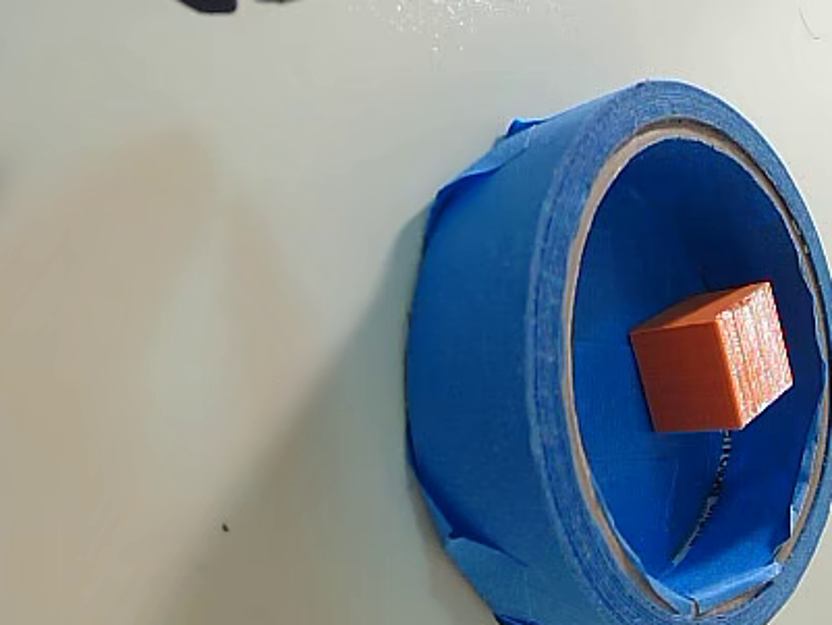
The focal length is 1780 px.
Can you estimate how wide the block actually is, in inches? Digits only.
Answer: 0.6
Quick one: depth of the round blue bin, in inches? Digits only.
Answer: 6.2
